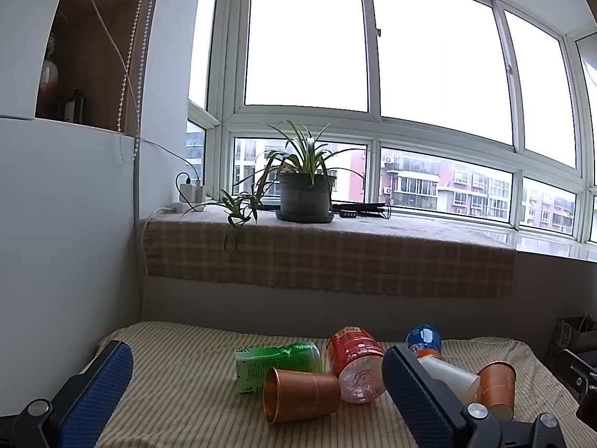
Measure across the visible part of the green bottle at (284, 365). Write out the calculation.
Real size ≈ 11.4 cm
Edges: (235, 371), (321, 361)
Apparent size = √((321 - 235)² + (371 - 361)²) = 87 px
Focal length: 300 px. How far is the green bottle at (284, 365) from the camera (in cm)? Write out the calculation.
Distance from the camera = focal length × real size / apparent size = 300 × 11.4 / 87 = 39.3 cm
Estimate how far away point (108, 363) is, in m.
0.09
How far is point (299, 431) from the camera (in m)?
0.32
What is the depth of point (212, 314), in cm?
67.5
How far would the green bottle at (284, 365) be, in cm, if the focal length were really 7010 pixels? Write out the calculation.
Distance from the camera = focal length × real size / apparent size = 7010 × 11.4 / 87 = 918.6 cm
